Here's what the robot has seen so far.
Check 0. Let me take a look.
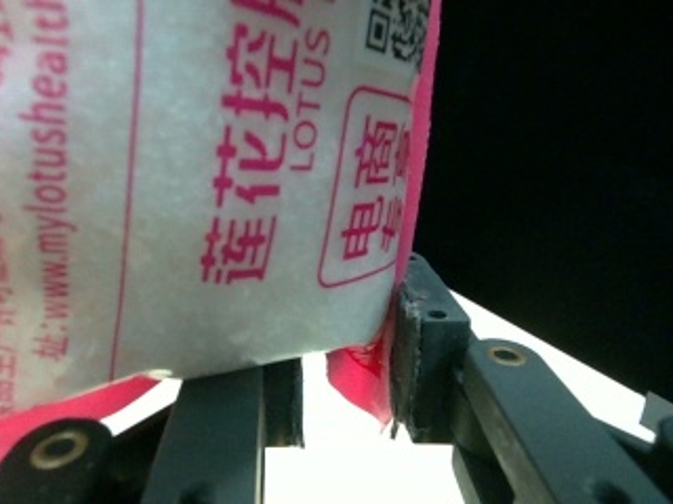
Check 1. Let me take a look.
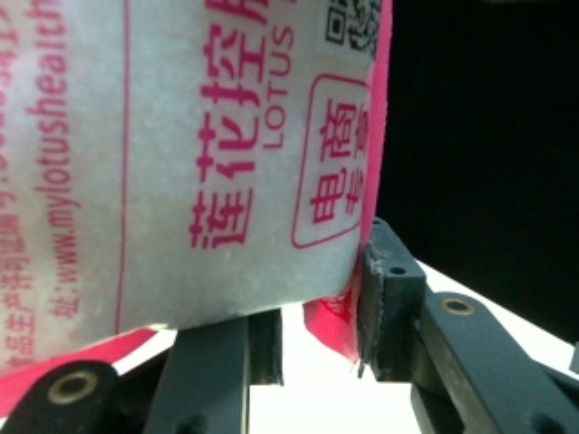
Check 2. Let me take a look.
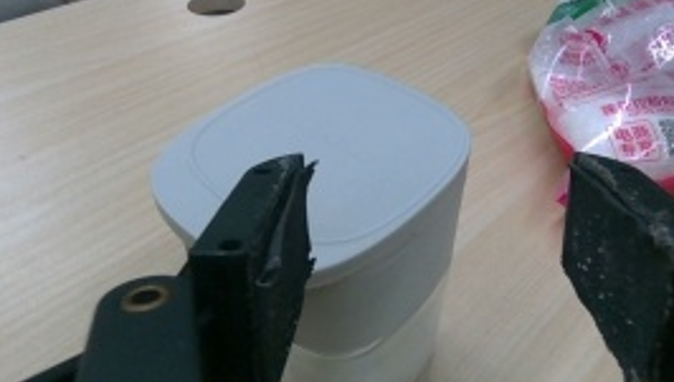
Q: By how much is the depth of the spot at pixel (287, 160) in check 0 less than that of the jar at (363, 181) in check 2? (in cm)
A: 9.8 cm
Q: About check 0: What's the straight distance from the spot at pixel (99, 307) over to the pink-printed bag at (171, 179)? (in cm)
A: 1.9 cm
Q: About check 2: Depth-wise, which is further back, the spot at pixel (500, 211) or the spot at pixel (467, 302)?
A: the spot at pixel (500, 211)
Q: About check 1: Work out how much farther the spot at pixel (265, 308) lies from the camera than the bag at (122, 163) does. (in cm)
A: 2.1 cm
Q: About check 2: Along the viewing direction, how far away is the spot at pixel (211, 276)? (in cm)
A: 7.4 cm
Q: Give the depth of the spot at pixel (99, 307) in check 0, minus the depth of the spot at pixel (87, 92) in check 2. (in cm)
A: -32.5 cm
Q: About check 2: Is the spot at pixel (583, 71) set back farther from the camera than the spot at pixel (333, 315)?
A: yep
